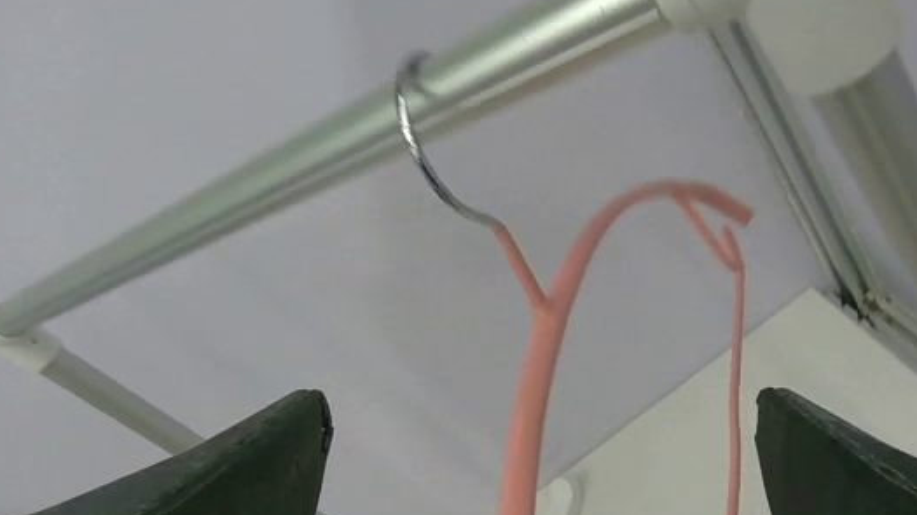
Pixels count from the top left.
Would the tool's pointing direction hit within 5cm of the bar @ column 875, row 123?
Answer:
No.
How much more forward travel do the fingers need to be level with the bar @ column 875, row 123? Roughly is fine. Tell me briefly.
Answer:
Roughly 5cm.
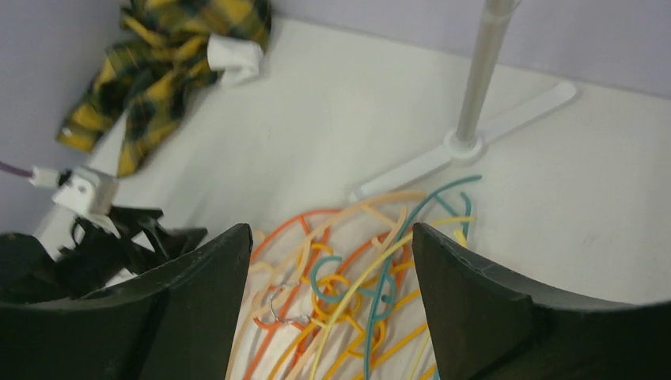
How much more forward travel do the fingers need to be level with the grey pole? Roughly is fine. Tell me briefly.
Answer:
Roughly 22cm.
